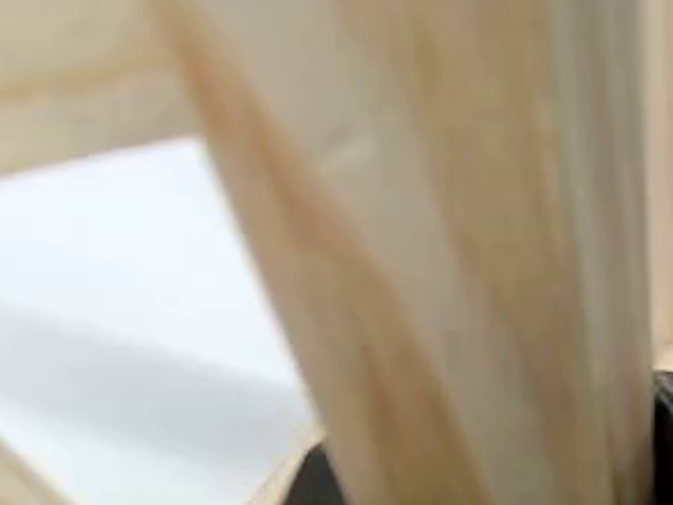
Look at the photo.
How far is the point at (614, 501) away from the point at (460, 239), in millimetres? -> Roughly 28 millimetres in a straight line.
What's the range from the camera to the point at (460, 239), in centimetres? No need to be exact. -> Looks like 5 centimetres.
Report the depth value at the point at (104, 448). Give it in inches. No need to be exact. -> Roughly 10 inches.
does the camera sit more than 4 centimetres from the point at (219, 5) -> Yes
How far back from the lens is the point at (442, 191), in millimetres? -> Around 50 millimetres.
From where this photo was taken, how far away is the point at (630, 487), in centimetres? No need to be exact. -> Roughly 6 centimetres from the viewpoint.
